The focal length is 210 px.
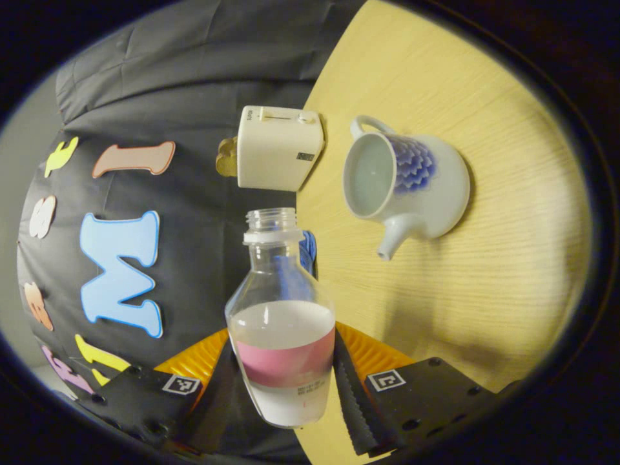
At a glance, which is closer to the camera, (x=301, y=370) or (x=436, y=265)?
(x=301, y=370)

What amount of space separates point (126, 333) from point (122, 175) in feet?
1.755

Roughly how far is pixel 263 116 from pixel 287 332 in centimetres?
36.3

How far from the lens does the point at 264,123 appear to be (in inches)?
11.82

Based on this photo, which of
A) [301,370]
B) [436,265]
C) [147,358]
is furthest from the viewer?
[147,358]

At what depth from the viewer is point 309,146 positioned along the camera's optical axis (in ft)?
1.107

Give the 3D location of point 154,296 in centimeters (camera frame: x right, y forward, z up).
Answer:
(-38.7, 38.8, -18.8)

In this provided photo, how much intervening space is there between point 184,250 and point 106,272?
266 millimetres

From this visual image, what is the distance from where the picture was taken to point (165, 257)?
1.359 feet

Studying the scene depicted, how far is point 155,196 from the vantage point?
0.426 meters

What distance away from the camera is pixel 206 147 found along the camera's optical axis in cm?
48.9

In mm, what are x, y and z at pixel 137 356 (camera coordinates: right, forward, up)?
(-483, 332, -419)

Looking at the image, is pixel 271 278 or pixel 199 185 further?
pixel 199 185

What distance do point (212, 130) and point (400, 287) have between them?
25.09 inches

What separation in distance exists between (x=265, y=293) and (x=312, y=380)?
62 millimetres

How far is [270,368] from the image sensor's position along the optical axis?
0.076 metres

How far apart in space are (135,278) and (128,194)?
10.60 inches

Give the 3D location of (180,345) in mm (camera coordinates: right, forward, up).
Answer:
(-328, 388, -346)

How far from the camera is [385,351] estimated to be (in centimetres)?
8.5

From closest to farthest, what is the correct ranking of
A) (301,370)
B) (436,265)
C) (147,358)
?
(301,370) < (436,265) < (147,358)

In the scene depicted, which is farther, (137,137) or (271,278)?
(137,137)

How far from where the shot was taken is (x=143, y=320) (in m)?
0.363

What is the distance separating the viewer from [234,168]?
0.436m
